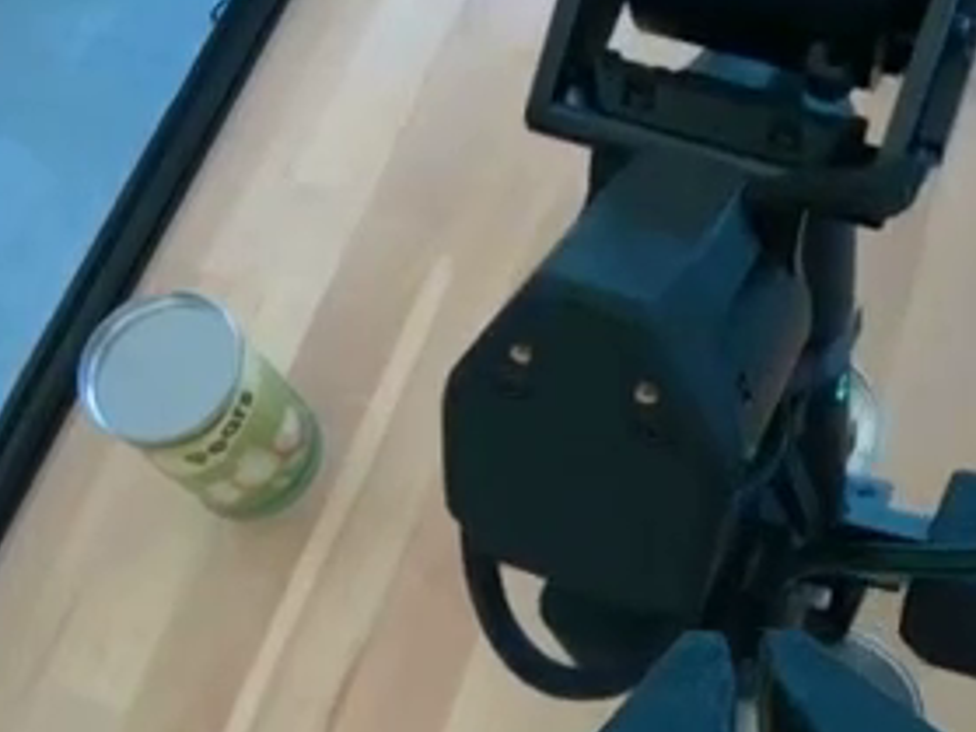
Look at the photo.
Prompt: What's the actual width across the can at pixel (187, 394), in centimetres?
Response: 5.8 cm

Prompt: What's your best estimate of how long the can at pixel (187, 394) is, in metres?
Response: 0.113 m

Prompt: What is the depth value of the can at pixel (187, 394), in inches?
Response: 17.9 in

